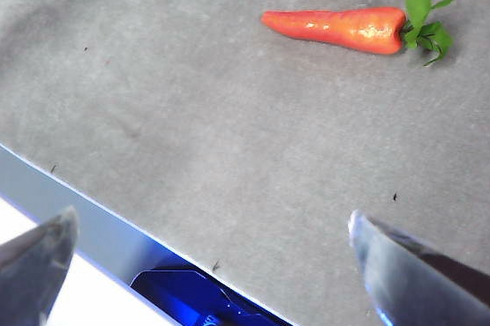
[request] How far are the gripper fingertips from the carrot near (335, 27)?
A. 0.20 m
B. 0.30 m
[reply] B
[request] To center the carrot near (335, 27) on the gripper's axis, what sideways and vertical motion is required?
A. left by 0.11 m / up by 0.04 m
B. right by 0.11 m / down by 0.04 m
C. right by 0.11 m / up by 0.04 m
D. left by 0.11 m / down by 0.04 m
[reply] C
